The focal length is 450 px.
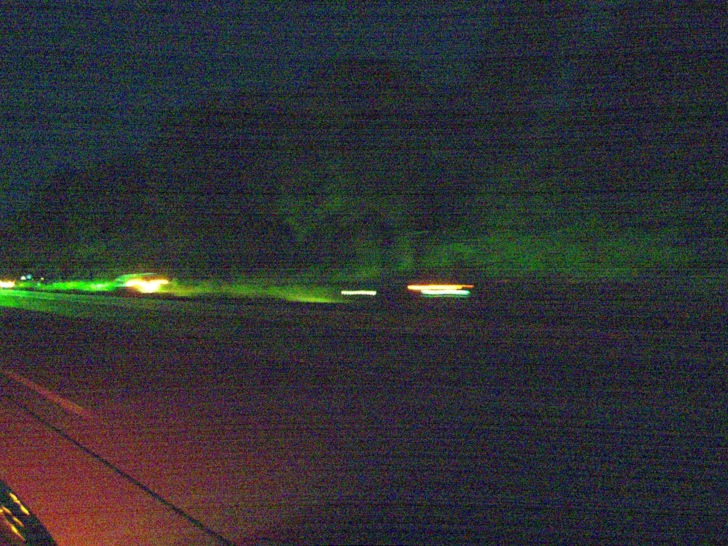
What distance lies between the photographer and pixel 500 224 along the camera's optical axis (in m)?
28.2

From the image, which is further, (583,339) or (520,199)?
(520,199)

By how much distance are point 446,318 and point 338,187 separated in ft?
67.3

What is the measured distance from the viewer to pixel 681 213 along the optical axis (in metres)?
23.8

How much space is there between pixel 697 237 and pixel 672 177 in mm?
3347

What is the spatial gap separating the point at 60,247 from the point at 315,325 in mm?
75435

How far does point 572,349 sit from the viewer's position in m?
6.09

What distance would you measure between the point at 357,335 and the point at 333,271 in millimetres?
29036

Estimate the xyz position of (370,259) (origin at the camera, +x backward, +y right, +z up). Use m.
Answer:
(-37.29, 0.54, 1.11)

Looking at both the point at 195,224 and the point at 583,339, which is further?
the point at 195,224

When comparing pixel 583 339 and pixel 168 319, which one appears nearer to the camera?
pixel 583 339

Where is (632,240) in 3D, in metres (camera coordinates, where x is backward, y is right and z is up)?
(-22.82, 13.55, 1.56)

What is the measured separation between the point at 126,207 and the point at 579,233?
53.1 metres

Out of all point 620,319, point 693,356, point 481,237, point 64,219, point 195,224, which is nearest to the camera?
point 693,356

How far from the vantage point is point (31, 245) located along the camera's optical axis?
254 ft

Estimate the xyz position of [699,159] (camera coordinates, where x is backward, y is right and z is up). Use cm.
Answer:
(-2360, 1749, 575)

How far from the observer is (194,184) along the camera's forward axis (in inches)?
1648

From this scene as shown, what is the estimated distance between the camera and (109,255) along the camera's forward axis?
59.4m

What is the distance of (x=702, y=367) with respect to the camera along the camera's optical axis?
565 cm

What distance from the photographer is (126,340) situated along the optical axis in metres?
10.9

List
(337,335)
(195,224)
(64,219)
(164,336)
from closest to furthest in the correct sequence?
(337,335), (164,336), (195,224), (64,219)

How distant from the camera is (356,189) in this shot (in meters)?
25.9

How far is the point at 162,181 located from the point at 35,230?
141ft
